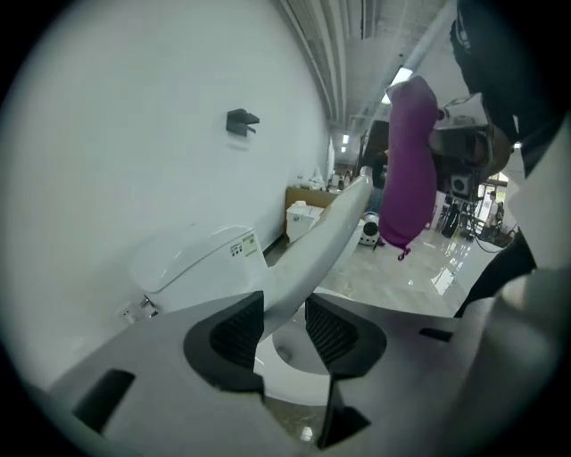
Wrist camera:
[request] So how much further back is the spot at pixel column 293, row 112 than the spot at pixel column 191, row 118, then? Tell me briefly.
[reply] The gap is 829 millimeters.
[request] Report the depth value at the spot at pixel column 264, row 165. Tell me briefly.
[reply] I'd say 982 millimeters.
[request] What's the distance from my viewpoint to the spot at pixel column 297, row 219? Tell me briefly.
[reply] 1092 millimeters.
